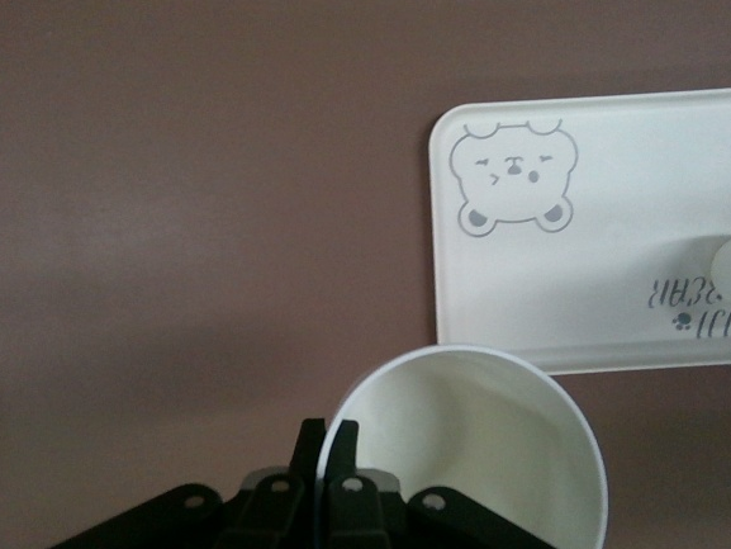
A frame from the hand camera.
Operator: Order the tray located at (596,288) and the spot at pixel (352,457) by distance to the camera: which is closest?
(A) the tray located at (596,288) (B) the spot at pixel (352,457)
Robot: (B) the spot at pixel (352,457)
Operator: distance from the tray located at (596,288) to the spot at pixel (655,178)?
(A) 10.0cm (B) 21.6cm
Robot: (A) 10.0cm
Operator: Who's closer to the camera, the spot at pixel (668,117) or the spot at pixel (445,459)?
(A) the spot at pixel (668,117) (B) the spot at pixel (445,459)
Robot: (B) the spot at pixel (445,459)
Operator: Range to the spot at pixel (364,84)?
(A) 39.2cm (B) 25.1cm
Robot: (A) 39.2cm
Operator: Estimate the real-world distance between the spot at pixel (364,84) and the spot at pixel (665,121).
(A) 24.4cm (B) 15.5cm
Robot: (A) 24.4cm
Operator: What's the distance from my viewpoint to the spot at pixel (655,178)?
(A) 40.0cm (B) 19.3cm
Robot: (A) 40.0cm
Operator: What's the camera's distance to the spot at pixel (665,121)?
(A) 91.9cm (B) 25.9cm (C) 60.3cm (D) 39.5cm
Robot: (D) 39.5cm
